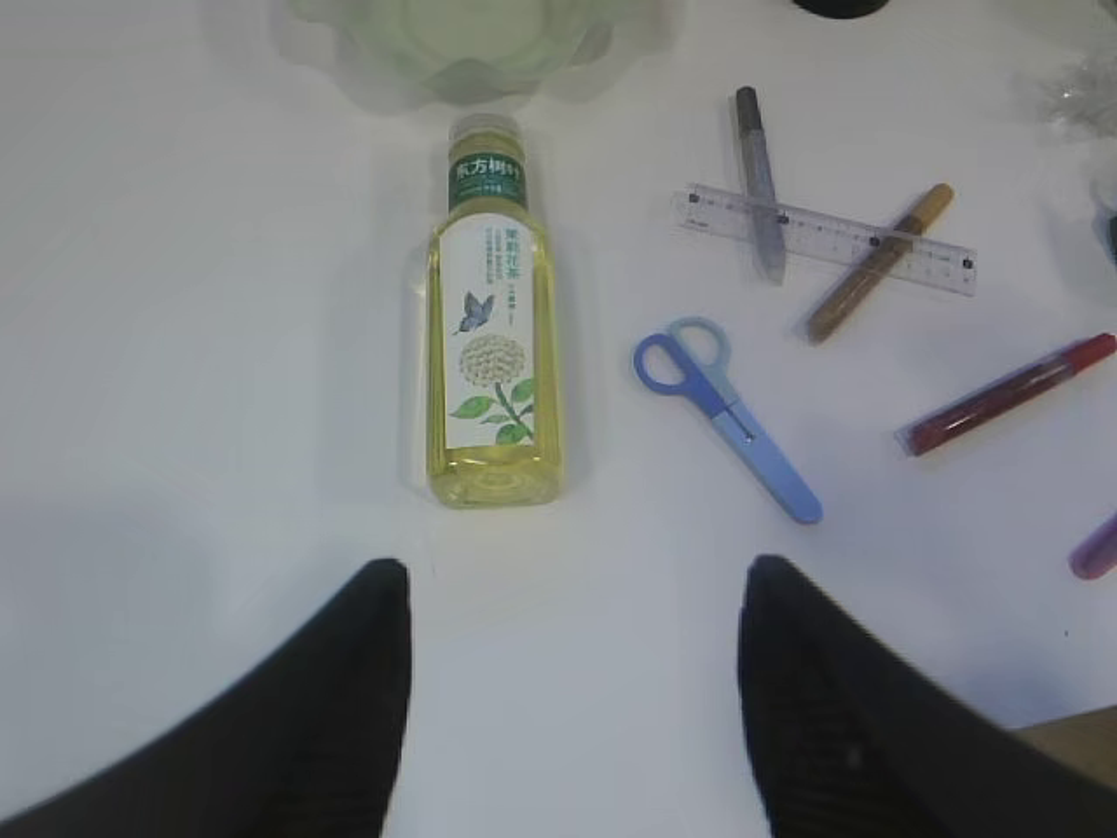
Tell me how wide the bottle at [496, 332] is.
6 cm
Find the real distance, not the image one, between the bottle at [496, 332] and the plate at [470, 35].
25 cm
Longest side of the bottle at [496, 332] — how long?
20 cm
